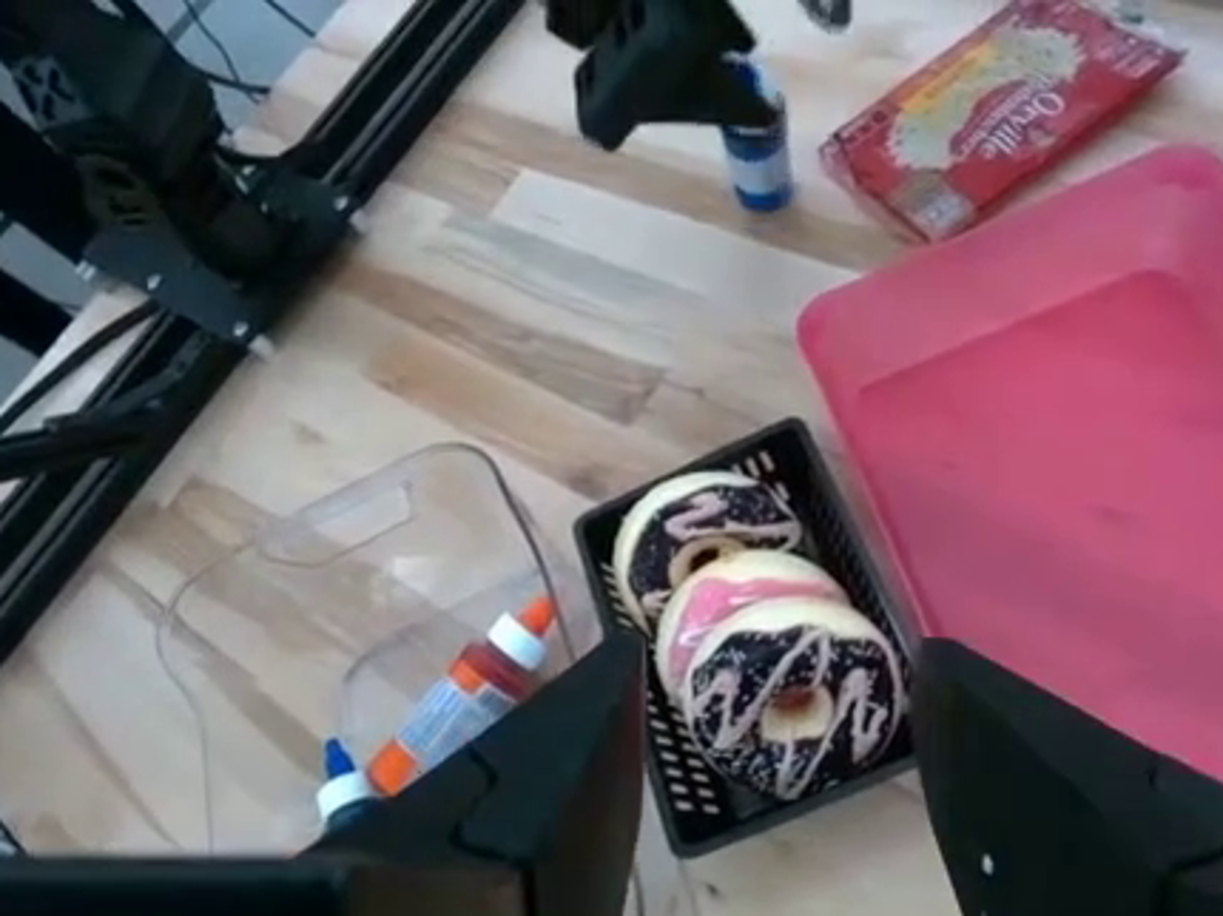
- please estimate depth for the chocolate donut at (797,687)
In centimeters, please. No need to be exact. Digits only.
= 35
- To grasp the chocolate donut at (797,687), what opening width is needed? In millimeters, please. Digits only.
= 80
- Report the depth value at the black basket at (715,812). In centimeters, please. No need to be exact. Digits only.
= 36
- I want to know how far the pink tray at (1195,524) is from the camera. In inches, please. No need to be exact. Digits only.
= 15
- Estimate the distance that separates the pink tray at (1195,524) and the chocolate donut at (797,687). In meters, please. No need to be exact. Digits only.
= 0.18
